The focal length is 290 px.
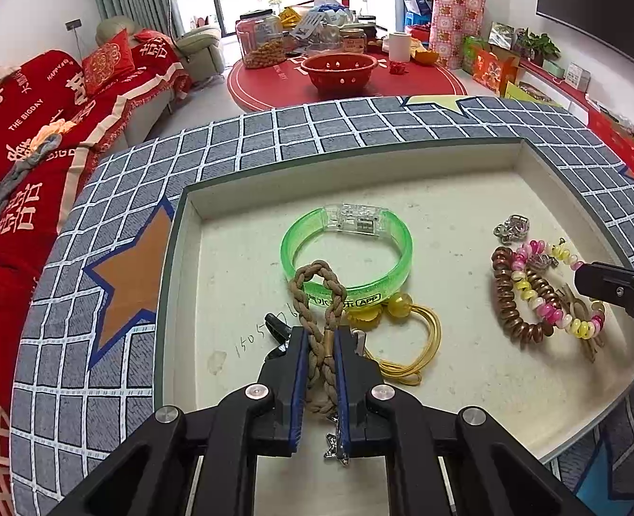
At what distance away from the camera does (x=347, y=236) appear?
0.190 metres

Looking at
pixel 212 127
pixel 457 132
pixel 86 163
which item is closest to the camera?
pixel 457 132

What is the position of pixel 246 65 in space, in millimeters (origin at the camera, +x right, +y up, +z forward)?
(-250, 678, 852)

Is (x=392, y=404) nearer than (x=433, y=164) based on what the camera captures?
Yes

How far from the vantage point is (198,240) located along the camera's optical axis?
0.660ft

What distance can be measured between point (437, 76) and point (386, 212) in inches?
30.33

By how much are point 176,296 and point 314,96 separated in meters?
0.618

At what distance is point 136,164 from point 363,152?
0.918ft

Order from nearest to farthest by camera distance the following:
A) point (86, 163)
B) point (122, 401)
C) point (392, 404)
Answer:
point (392, 404) → point (122, 401) → point (86, 163)

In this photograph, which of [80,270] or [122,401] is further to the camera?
[80,270]

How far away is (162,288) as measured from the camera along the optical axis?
0.143m

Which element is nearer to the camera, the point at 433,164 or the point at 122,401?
the point at 122,401

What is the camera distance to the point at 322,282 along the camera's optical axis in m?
0.154

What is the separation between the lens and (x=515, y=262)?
14.0cm

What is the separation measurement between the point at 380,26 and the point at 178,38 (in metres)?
2.669

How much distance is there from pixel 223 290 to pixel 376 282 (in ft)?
0.311

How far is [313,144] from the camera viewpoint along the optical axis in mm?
269

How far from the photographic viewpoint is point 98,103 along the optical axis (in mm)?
980

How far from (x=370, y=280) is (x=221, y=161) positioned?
195 mm

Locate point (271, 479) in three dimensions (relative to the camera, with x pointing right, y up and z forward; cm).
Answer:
(-2.2, -10.4, 10.9)

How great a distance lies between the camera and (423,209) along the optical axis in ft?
0.653

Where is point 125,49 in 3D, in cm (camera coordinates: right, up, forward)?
(-124.6, 134.4, 123.2)

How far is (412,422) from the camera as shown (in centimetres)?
6.4
